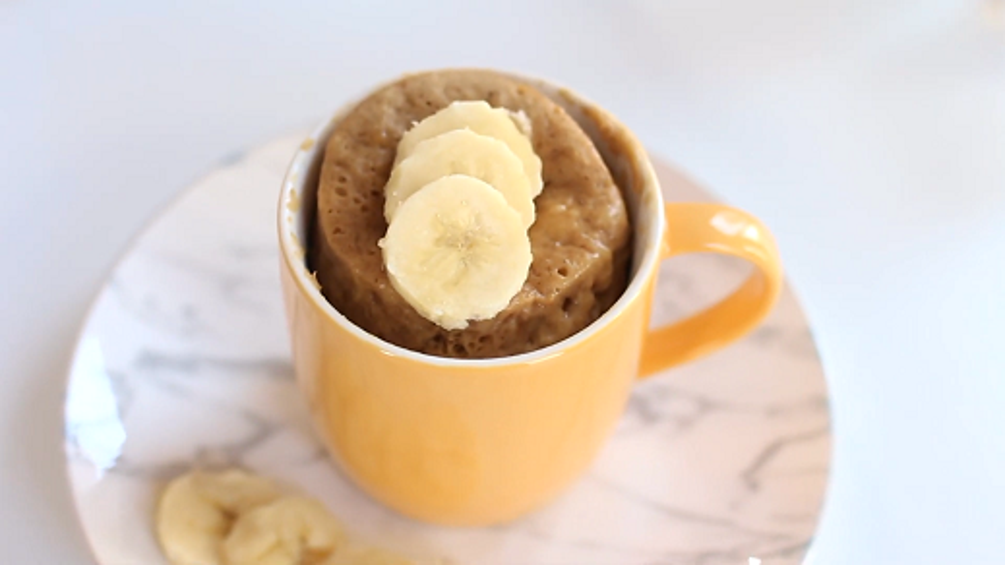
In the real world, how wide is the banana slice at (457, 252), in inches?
1.3 inches
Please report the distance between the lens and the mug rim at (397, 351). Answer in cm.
31.4 centimeters
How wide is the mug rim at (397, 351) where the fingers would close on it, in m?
0.085 meters
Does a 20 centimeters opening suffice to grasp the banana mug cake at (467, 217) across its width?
Yes
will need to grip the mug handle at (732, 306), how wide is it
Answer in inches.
1.1 inches
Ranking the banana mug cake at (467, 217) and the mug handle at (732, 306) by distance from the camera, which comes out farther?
The mug handle
